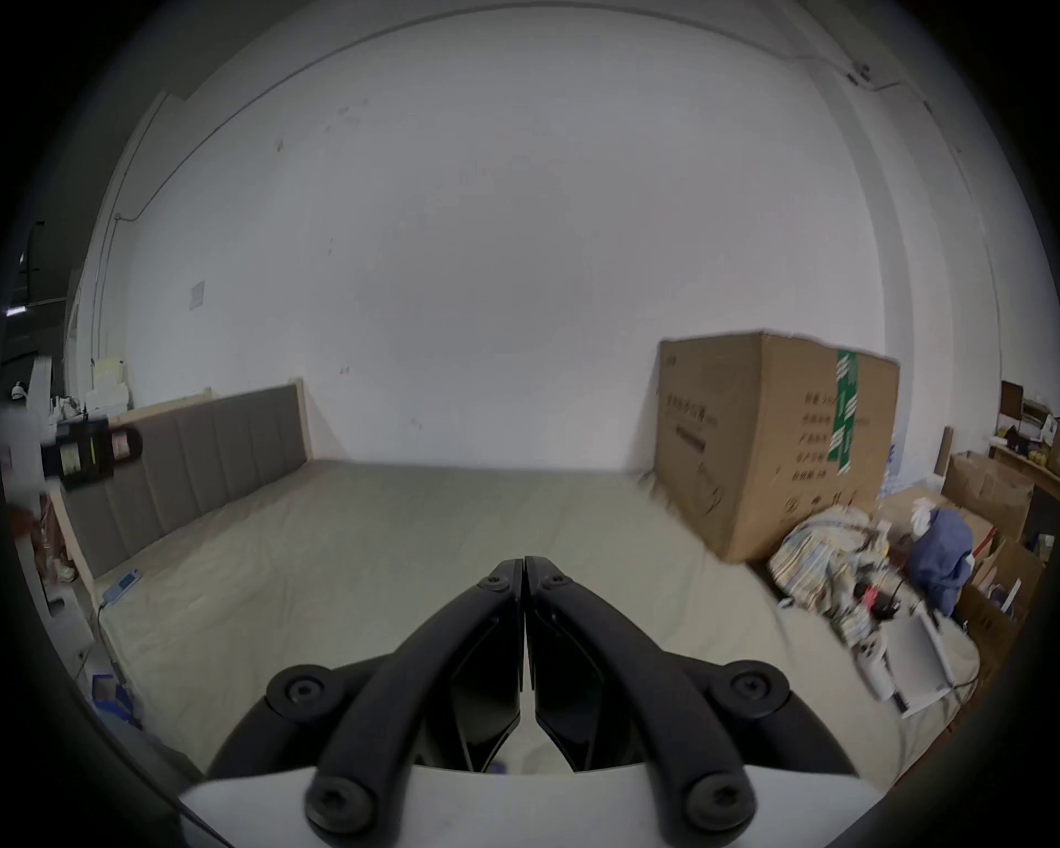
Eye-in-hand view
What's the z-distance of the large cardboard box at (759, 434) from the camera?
19.2 in
